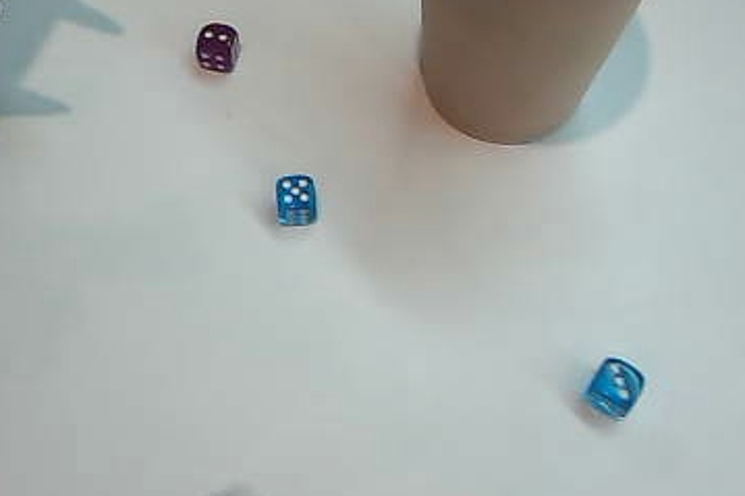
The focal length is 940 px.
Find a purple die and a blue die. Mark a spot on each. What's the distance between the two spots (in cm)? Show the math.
Purple die: at (218, 42), depth ≈ 31.0 cm
Blue die: at (615, 384), depth ≈ 25.0 cm
Gap in the image plane ≈ 14.7 cm
Depth gap = 31.0 - 25.0 = 6.0 cm
Total distance = sqrt(gap in the image plane^2 + depth gap^2) = sqrt(14.7^2 + 6.0^2) = 15.9 cm
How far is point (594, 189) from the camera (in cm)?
29.4
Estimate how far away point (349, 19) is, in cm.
33.0
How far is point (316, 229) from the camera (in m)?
0.287
